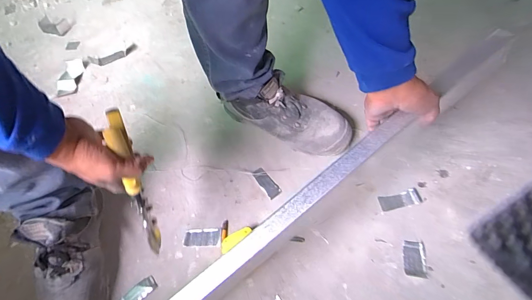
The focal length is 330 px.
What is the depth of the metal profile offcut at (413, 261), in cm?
57.5
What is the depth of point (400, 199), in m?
0.629
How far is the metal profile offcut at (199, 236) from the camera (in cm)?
62.1
